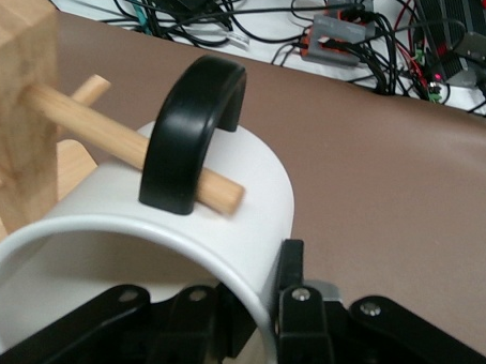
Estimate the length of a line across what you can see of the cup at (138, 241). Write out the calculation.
Actual size ~ 8.1 cm
Endpoints: (13, 233), (278, 252)
Apparent size = sqrt((278 - 13)**2 + (252 - 233)**2) = 266 px
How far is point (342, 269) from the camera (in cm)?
50.9
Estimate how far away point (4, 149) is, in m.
0.15
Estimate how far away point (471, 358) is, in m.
0.09
